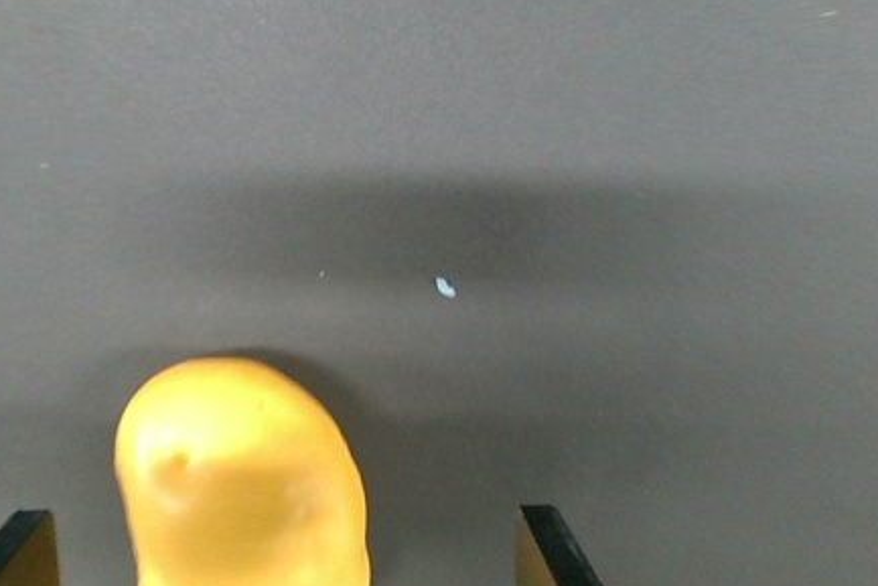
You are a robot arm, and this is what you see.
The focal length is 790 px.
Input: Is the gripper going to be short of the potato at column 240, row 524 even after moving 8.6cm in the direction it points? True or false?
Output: false
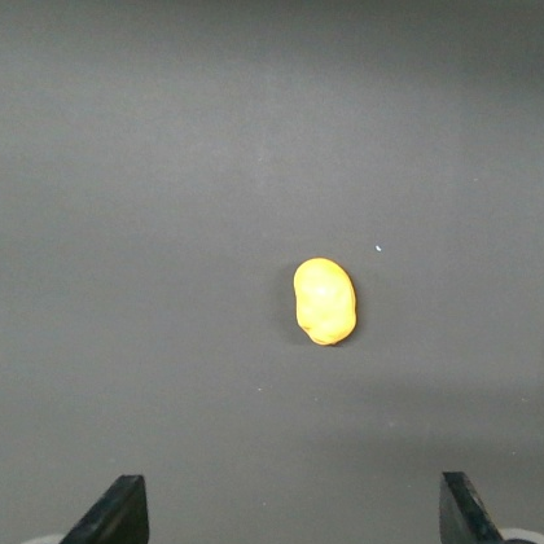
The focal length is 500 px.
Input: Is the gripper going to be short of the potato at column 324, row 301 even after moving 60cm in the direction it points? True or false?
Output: false
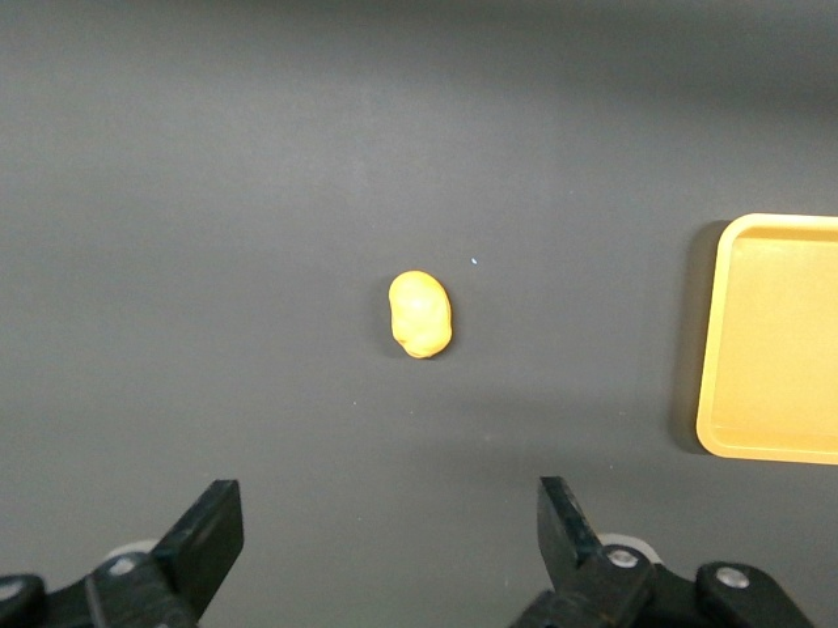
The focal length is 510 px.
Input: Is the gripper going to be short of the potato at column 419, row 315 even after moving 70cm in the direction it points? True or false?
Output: false
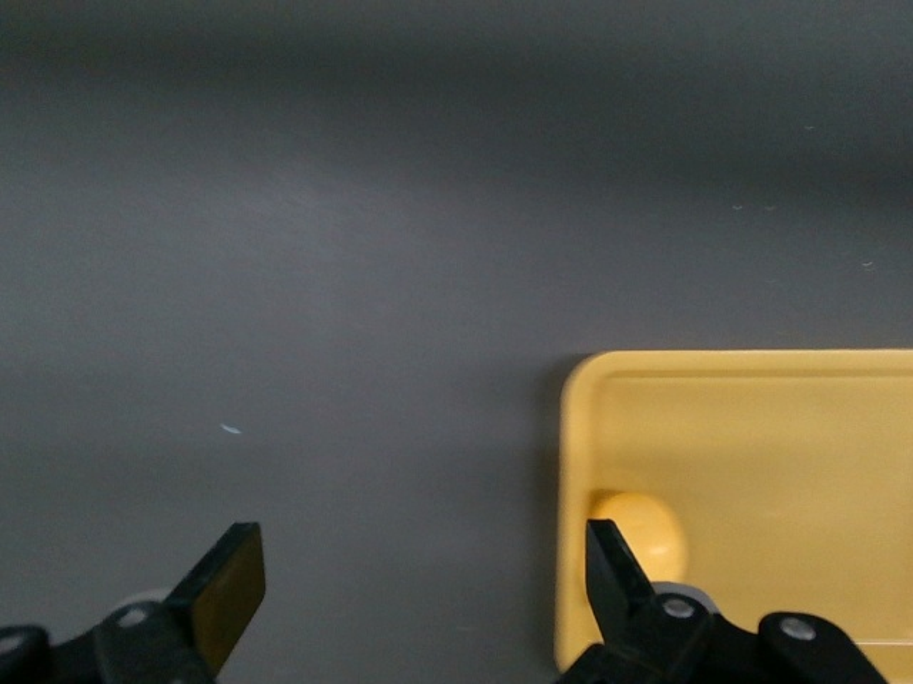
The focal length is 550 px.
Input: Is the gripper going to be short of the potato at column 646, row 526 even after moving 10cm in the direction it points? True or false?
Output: true
